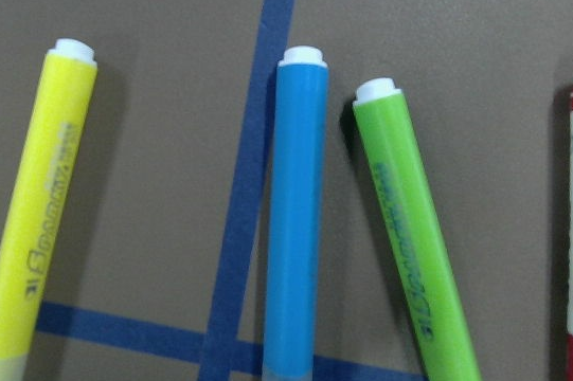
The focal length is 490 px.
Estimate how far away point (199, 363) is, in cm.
15.7
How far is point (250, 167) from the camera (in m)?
0.16
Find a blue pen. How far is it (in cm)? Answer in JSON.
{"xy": [303, 70], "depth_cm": 14.4}
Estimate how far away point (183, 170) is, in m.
0.16
